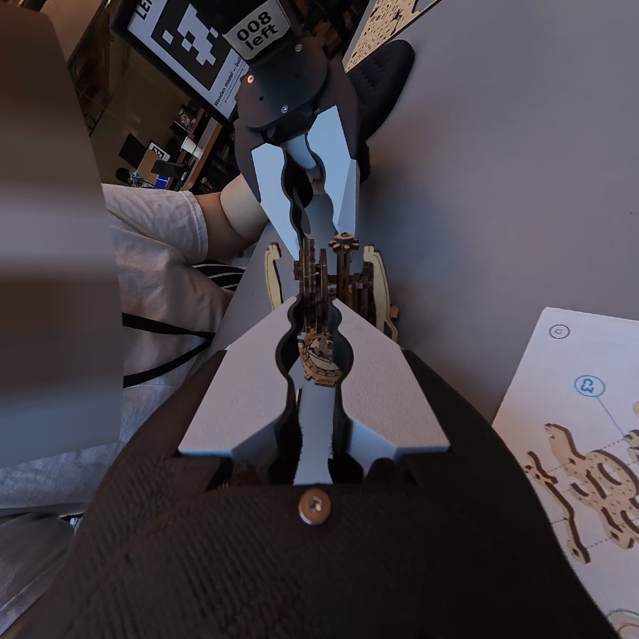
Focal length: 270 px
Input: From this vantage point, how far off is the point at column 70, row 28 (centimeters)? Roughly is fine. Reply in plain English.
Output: The distance between the lens and the point at column 70, row 28 is 360 centimeters.
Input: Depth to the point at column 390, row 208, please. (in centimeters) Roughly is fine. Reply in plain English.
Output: The point at column 390, row 208 is at a depth of 22 centimeters.
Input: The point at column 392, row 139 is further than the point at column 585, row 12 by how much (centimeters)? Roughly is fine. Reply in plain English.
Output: The difference in camera distance, the point at column 392, row 139 minus the point at column 585, row 12, is 10 centimeters.
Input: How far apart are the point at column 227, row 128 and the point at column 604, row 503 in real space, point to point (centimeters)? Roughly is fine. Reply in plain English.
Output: Taking depth into account, the point at column 227, row 128 and the point at column 604, row 503 are 103 centimeters apart.
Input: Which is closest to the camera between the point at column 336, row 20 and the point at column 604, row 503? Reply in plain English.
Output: Of the point at column 336, row 20 and the point at column 604, row 503, the one in front from the camera's view is the point at column 604, row 503.
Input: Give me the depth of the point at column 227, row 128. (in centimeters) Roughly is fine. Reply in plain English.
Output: In camera coordinates, the point at column 227, row 128 has a depth of 81 centimeters.
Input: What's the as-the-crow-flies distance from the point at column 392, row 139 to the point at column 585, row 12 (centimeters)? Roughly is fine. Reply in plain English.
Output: The vector from the point at column 392, row 139 to the point at column 585, row 12 has a length of 13 centimeters.
